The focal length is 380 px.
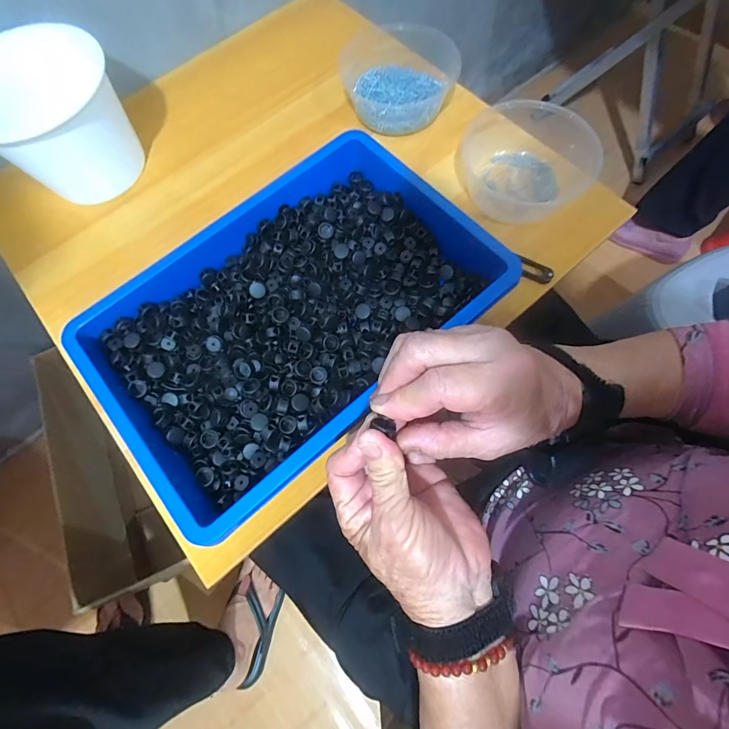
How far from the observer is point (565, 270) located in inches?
16.93

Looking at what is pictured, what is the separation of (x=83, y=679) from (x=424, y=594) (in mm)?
400

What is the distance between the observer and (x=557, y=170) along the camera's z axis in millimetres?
461

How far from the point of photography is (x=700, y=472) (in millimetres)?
261

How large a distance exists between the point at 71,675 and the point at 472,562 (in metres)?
0.423

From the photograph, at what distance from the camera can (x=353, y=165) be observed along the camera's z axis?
44.0cm

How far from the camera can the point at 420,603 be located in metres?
0.219

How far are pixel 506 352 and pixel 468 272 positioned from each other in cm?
20.7

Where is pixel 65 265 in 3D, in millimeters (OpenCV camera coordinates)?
(-358, -119, 456)

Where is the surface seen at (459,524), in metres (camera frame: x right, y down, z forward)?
(0.062, 0.105, 0.249)

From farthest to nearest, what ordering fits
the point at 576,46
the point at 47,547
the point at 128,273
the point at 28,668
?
the point at 576,46 → the point at 47,547 → the point at 128,273 → the point at 28,668

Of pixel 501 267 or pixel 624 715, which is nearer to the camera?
pixel 624 715

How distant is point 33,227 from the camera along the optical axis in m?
0.493

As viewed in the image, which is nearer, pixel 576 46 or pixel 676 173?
pixel 676 173

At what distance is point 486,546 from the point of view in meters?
0.243

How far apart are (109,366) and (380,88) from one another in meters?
0.468

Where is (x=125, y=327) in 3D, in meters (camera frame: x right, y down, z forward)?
(-0.235, -0.036, 0.375)

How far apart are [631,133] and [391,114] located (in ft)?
3.716

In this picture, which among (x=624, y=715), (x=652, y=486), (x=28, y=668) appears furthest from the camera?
(x=28, y=668)

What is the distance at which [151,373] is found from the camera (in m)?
0.365

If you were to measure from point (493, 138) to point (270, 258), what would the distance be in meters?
0.326

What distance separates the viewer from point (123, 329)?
0.373m

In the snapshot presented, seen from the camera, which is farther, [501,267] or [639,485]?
[501,267]
